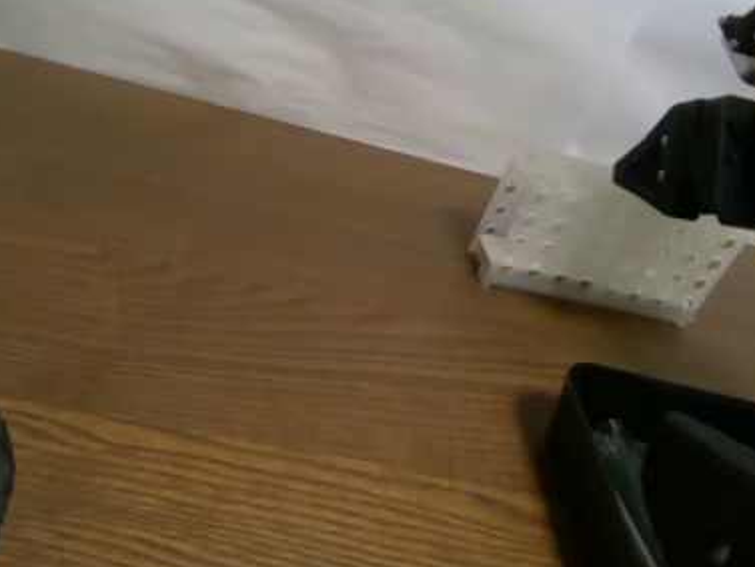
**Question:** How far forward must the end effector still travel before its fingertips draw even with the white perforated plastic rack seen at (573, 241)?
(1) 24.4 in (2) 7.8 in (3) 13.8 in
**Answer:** (3) 13.8 in

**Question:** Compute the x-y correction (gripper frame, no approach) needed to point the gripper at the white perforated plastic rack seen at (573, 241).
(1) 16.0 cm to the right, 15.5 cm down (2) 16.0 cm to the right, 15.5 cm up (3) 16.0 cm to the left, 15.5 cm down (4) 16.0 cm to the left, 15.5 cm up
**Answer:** (1) 16.0 cm to the right, 15.5 cm down

